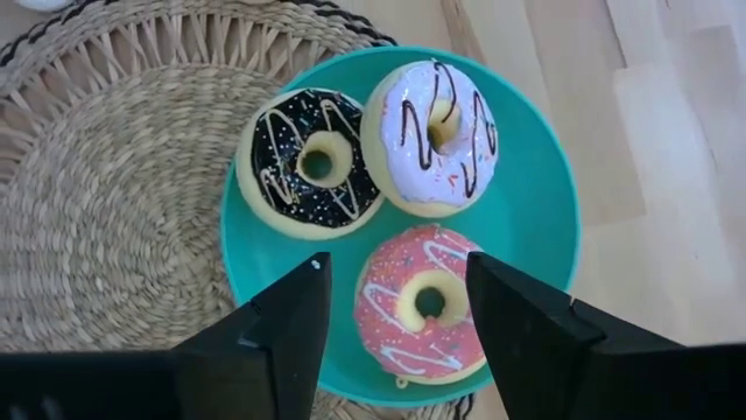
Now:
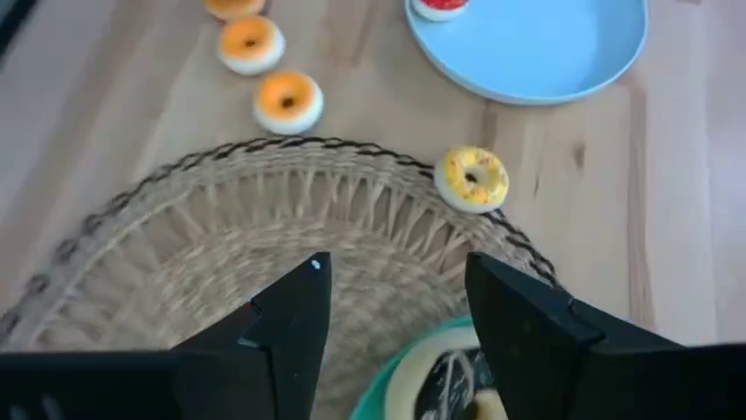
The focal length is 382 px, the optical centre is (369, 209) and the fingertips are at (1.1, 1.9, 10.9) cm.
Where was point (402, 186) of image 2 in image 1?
[198, 7]
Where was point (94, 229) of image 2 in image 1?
out of view
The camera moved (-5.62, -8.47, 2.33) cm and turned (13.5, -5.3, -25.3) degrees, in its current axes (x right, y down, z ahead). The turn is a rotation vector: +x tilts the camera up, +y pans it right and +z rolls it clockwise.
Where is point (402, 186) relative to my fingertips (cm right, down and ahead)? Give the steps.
Match in image 1: (198, 7)
Lens distortion: small
Without the rotation = (198, 7) rotated by (-13.5, 5.3, 25.3) degrees = (323, 74)
Parallax in y = 74 − 186 = -112 px
Pixels from centre = 74 − 209 = -135 px
Depth = (focal length × move down − pixels from centre × move ahead) / parallax = (382 × (-8.47) − (-135) × 2.33) / (-112) = (-3235.54 − (-314.55)) / (-112) = -2920.99 / (-112) = 26.1 cm
Right of the camera = (x − centre x) × depth / focal length = (402 − 369) × 26.1 / 382 = 2.3 cm
Down from the camera = (y − centre y) × depth / focal length = (186 − 209) × 26.1 / 382 = -1.6 cm
From the fingertips = (right, down, depth) − fingertips = (2.3, -1.6, 26.1) − (1.1, 1.9, 10.9) = (1.2, -3.5, 15.2) cm
Would closing now pinch that exact spot? no
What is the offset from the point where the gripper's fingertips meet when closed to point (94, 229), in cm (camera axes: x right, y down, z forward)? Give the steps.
Match in image 1: out of view, so can't triangulate
Depth by eye ≈ 24.8 cm
Right of the camera ≈ -18.1 cm
Down from the camera ≈ 1.3 cm
From the fingertips = (right, down, depth) − fingertips = (-18.1, 1.3, 24.8) − (1.1, 1.9, 10.9) = (-19.2, -0.6, 13.9) cm
Would closing now pinch that exact spot? no
